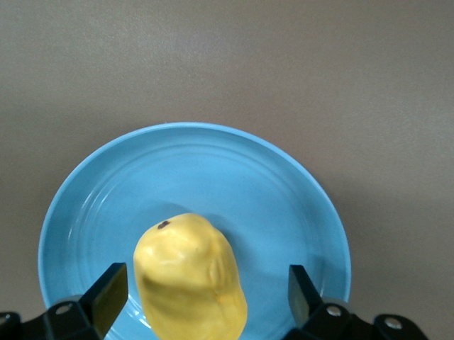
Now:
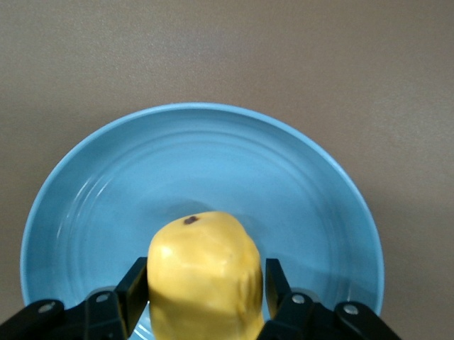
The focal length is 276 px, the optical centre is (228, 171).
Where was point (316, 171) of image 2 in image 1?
[291, 178]
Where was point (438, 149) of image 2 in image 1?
[402, 157]
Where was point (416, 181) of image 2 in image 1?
[382, 185]
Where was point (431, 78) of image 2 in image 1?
[394, 94]
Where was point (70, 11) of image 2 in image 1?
[75, 40]
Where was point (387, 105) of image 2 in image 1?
[356, 118]
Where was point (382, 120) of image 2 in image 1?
[352, 132]
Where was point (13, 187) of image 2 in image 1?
[28, 194]
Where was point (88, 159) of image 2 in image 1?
[94, 170]
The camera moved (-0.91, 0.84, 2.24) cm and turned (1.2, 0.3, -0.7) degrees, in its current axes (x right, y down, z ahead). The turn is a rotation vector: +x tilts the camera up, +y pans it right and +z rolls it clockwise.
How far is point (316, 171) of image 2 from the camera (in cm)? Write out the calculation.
Match in image 1: (291, 178)
Lens distortion: small
Corrected for the turn = (291, 178) rotated by (-1.2, -0.3, 0.7) degrees = (289, 185)
Disparity in x = 289 - 316 = -27 px
Pixels from centre = 289 - 228 = 61 px
Depth = (focal length * move right - pixels from centre * move ahead) / disparity = (276 * (-0.91) - 61 * 2.24) / (-27) = (-251.16 - 136.64) / (-27) = -387.8 / (-27) = 14.4 cm
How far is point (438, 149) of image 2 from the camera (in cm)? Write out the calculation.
Match in image 1: (402, 157)
Lens distortion: small
Corrected for the turn = (402, 157) rotated by (-1.2, -0.3, 0.7) degrees = (400, 165)
Disparity in x = 400 - 438 = -38 px
Pixels from centre = 400 - 228 = 172 px
Depth = (focal length * move right - pixels from centre * move ahead) / disparity = (276 * (-0.91) - 172 * 2.24) / (-38) = (-251.16 - 385.28) / (-38) = -636.44 / (-38) = 16.7 cm
